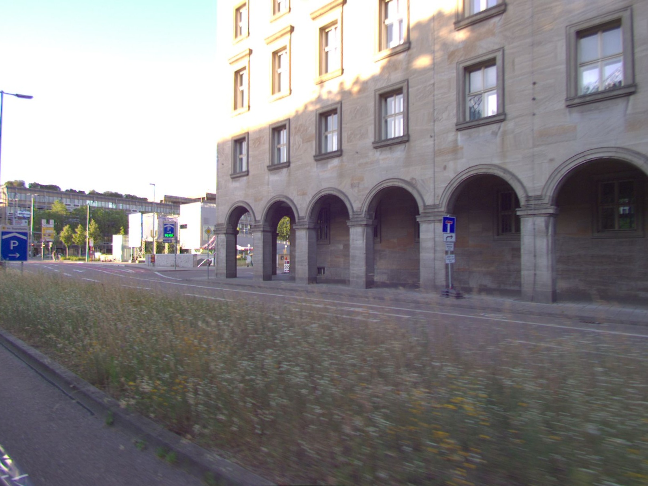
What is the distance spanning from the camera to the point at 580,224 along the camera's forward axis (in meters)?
16.1

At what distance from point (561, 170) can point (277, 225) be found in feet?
64.3

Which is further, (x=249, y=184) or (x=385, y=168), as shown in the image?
(x=249, y=184)

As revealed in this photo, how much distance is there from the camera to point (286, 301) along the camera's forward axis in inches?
606

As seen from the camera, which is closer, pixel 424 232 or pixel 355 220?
pixel 355 220

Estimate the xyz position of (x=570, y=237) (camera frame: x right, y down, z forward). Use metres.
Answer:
(9.64, -0.21, 16.29)

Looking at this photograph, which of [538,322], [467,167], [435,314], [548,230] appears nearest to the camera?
[538,322]

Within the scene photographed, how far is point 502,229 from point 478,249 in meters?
1.29

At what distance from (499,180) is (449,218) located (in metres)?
4.51

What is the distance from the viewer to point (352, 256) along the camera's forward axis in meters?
23.2

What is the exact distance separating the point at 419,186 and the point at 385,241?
555 centimetres

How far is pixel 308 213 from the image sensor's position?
20.8m

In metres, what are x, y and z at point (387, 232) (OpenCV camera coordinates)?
(3.39, -0.57, 21.72)

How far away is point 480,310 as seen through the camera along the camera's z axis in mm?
13283

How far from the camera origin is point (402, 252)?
69.3ft

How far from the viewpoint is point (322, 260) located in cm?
2474

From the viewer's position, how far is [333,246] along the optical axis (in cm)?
2415

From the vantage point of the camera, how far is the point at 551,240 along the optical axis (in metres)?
13.6

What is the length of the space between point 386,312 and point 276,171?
12.5 m

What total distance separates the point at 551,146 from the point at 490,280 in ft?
21.6

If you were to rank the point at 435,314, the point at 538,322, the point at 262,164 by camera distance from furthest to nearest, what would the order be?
the point at 262,164 → the point at 435,314 → the point at 538,322

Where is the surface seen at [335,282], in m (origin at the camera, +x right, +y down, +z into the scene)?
(0.67, 2.20, 23.56)

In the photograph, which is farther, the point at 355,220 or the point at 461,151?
the point at 355,220
